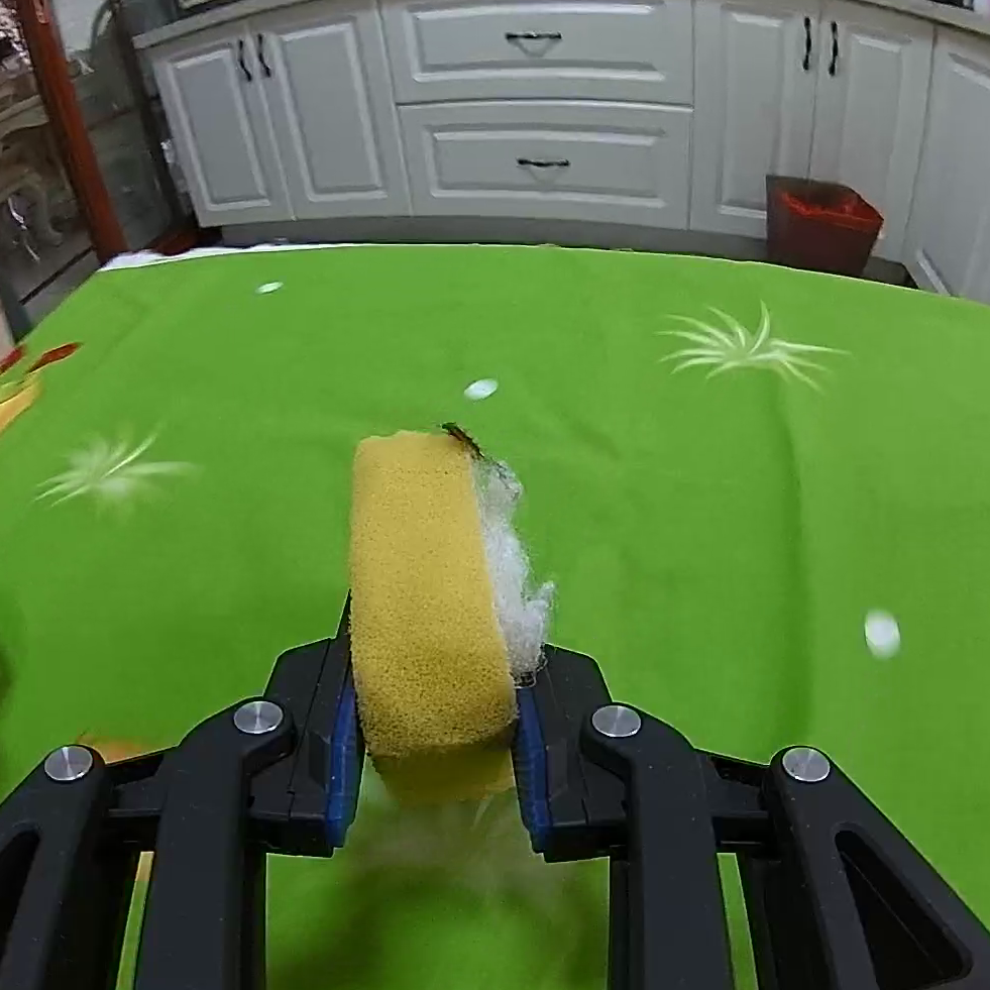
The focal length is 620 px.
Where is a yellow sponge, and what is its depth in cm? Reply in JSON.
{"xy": [434, 687], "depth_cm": 8.7}
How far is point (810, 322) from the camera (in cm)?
23.2
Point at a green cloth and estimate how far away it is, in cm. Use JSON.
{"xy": [721, 528], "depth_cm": 16.7}
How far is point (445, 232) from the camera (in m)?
1.653
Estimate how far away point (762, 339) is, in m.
0.227
